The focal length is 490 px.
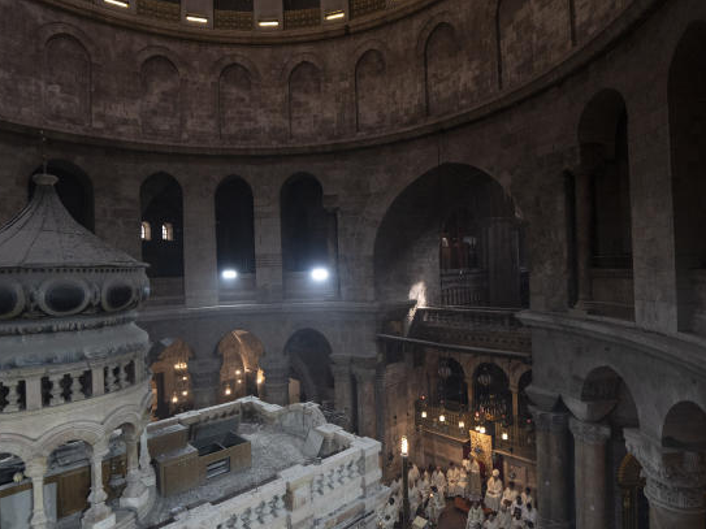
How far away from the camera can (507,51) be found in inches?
516

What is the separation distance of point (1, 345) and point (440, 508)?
48.4 ft

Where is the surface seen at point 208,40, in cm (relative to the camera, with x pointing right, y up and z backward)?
(-517, 812, -1789)

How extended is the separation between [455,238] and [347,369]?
1256 cm

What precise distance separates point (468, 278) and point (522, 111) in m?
11.4

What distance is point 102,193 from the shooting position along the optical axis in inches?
644

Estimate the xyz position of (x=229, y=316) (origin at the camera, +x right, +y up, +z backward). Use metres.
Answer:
(-4.41, -1.86, -17.97)

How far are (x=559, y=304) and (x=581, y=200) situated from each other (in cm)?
249

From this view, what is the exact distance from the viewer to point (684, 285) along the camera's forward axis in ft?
23.6

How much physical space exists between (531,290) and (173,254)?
49.8ft

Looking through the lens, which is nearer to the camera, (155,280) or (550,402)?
(550,402)

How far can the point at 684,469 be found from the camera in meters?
8.01

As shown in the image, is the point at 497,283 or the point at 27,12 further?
the point at 497,283

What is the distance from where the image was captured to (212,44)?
1800 cm

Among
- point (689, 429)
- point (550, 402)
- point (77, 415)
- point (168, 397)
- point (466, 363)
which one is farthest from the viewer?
point (168, 397)

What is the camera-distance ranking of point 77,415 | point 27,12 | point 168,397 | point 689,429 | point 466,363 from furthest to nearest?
point 168,397
point 466,363
point 27,12
point 689,429
point 77,415

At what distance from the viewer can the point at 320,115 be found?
18.1 m

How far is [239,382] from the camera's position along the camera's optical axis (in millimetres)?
25061

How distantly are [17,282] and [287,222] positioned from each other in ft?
49.8

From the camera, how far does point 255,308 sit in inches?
706

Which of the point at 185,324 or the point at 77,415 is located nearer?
the point at 77,415

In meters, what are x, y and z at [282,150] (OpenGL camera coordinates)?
(-2.48, 4.16, -17.81)

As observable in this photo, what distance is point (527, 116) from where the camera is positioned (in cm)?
1224
